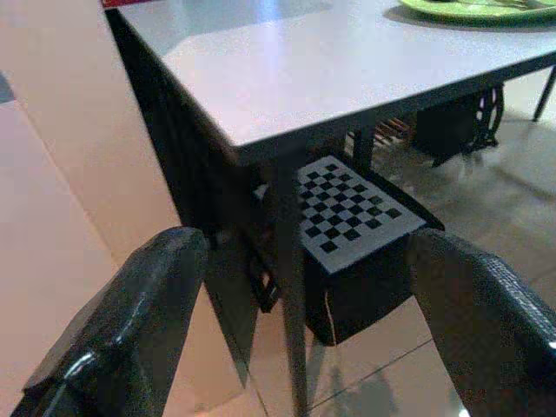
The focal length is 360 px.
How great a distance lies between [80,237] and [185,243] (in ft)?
1.479

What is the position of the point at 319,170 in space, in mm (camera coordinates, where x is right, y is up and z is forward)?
(114, 112, 1050)

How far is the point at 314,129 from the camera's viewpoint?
0.296 metres

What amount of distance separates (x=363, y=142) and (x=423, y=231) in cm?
120.3

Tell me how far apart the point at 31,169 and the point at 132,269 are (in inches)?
16.42

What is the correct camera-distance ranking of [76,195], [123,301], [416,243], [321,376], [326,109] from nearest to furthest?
[123,301] → [416,243] → [326,109] → [76,195] → [321,376]

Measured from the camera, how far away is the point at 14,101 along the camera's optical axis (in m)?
0.357

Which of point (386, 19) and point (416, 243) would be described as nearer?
point (416, 243)

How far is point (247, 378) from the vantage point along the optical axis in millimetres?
834

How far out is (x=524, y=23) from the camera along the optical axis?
411 mm

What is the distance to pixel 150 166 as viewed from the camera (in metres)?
0.446

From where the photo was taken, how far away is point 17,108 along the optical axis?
36.1 centimetres

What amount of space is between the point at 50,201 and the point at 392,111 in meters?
0.408

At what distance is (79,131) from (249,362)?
27.33 inches

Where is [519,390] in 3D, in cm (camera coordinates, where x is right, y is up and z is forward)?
(4.3, -3.3, 6.2)

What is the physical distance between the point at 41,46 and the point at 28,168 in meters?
0.138

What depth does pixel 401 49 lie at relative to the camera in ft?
1.291

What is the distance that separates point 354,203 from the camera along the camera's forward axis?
91.2cm

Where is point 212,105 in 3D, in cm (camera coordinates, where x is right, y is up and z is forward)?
(-6.8, 10.2, 34.6)

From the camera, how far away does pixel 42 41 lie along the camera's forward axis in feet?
1.105

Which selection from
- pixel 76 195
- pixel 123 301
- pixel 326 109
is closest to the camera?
pixel 123 301

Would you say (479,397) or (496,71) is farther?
(496,71)

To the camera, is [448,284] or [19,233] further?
[19,233]
